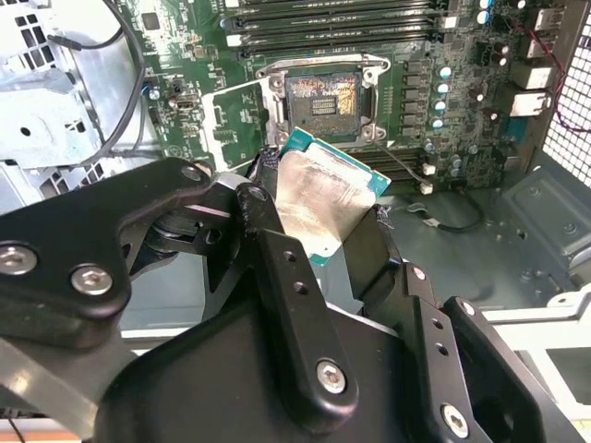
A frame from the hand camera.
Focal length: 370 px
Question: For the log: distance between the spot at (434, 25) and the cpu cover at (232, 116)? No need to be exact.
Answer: around 6 inches

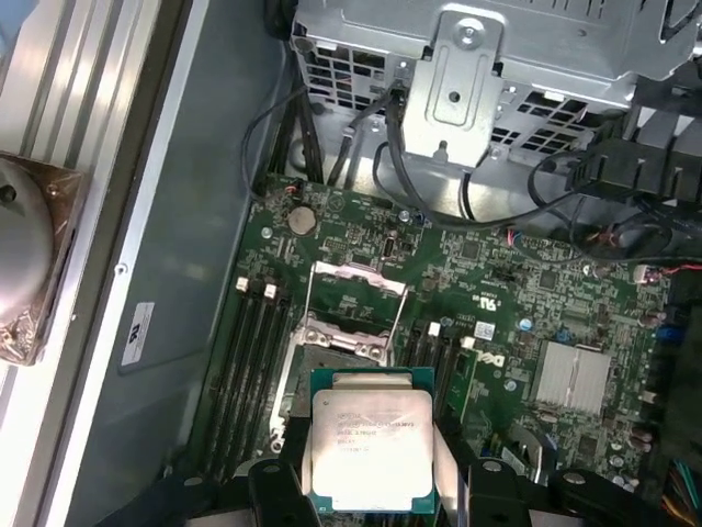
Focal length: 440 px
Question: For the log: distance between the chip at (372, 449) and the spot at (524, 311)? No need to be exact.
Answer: around 8 inches

